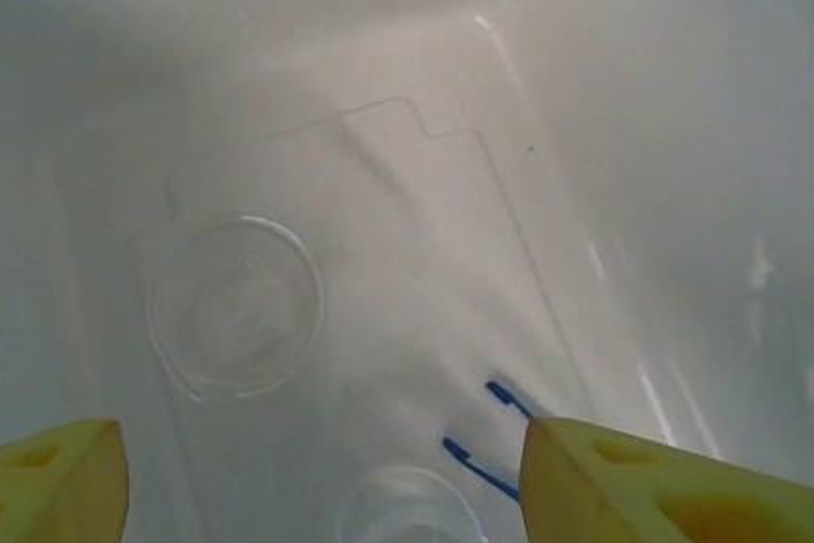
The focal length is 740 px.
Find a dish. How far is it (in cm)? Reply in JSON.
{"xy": [232, 302], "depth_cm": 26.0}
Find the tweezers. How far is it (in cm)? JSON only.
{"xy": [465, 461], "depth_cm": 24.6}
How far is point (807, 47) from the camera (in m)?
0.174
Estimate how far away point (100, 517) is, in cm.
8.3
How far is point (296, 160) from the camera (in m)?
0.274
